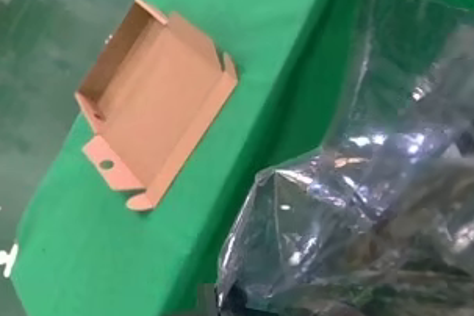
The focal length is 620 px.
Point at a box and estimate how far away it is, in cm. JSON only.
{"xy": [160, 82], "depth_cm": 106.5}
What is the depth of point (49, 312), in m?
1.08
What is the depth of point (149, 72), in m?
1.10
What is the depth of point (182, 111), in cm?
100.2
